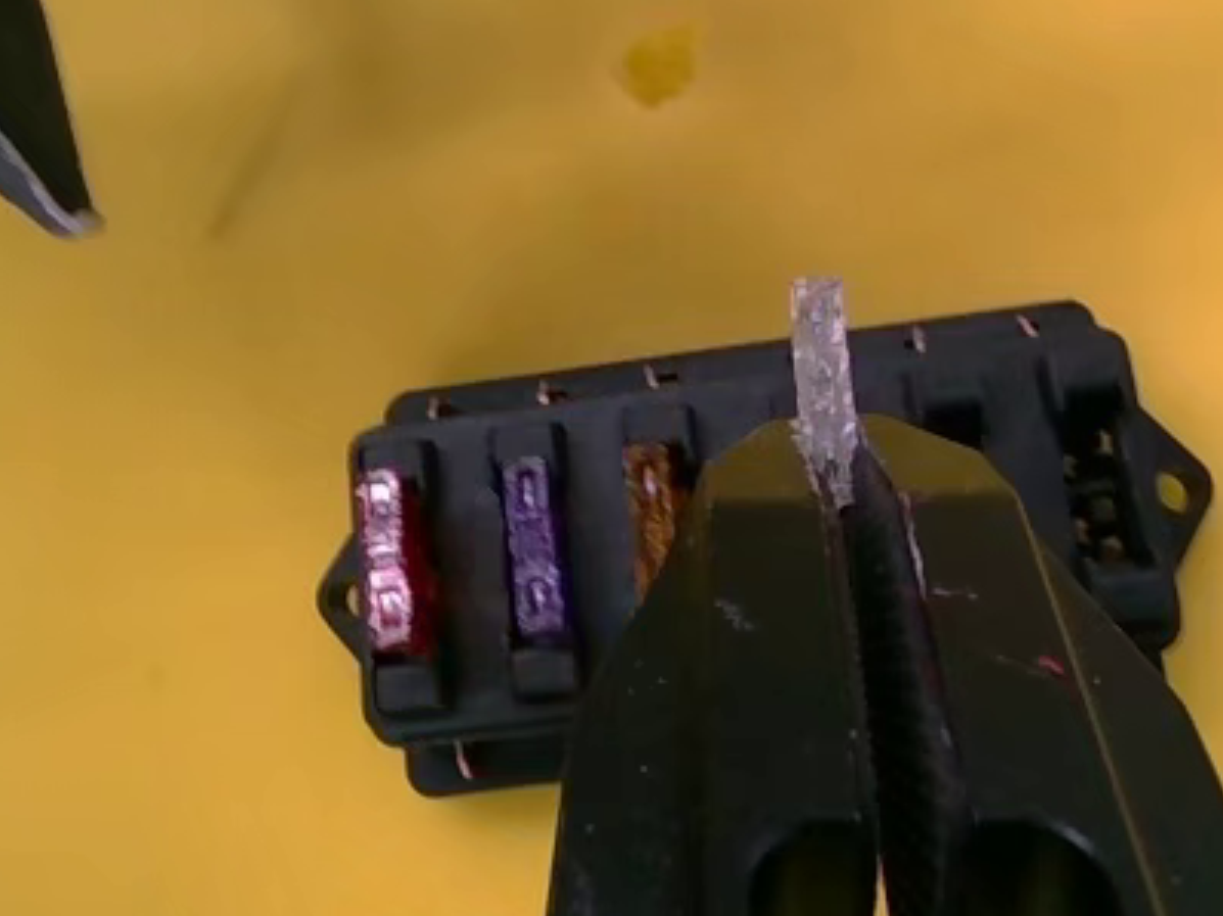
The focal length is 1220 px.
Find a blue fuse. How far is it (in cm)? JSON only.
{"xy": [541, 605], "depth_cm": 12.5}
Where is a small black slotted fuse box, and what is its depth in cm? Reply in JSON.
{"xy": [519, 500], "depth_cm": 13.0}
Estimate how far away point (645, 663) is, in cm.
6.9
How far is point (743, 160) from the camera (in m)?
0.168
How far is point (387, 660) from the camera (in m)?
0.128
